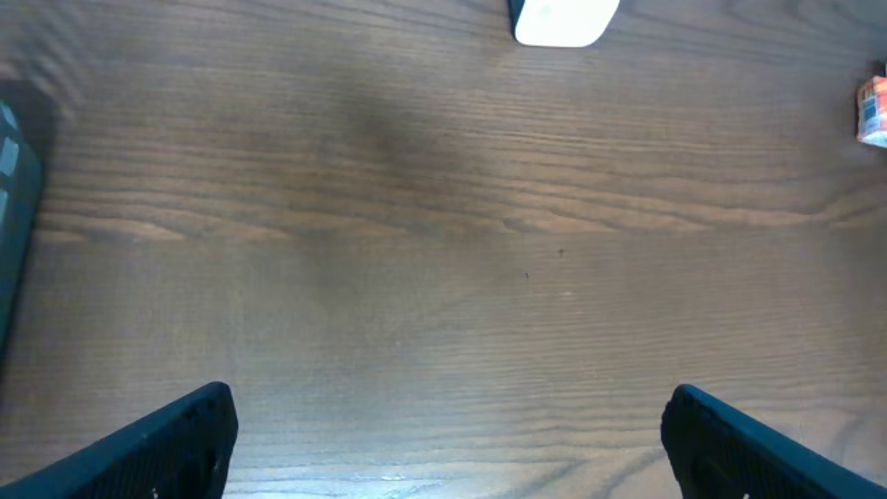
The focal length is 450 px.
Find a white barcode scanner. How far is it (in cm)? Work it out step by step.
Position in the image: (556, 22)
Edges: (513, 23), (609, 23)
Size in the image = 609 - 513 = 96 px
True size: about 9.0 cm
Distance = focal length * true size / size in the image = 450 * 9.0 / 96 = 42.2 cm
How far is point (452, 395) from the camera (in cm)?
33.2
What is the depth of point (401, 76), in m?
0.390
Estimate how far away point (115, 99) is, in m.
0.334
